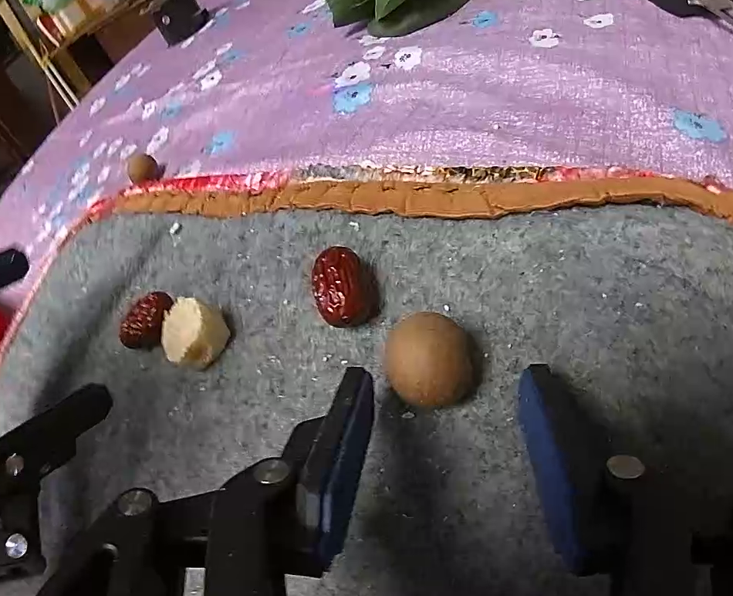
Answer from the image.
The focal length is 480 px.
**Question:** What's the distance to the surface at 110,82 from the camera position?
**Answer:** Around 506 millimetres.

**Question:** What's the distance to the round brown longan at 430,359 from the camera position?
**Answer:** Around 118 millimetres.

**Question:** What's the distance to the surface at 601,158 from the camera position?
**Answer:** Around 155 millimetres.

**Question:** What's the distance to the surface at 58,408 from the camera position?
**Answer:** Around 137 millimetres.

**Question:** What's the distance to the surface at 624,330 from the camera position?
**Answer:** Around 114 millimetres.

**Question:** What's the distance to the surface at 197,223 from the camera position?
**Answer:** Around 220 millimetres.

